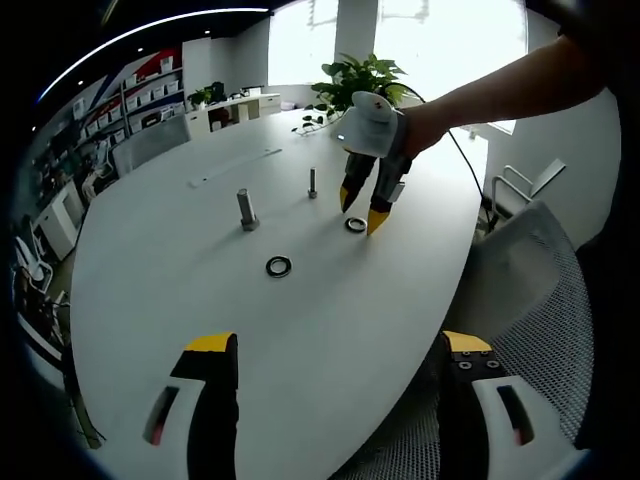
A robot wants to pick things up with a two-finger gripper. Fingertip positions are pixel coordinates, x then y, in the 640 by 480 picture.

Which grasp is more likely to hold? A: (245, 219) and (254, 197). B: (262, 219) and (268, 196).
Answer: A

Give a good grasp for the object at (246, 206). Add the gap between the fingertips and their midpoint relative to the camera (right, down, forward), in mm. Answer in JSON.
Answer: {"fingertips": [[234, 203], [258, 213]], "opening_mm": 58, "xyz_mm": [-133, -57, 304]}

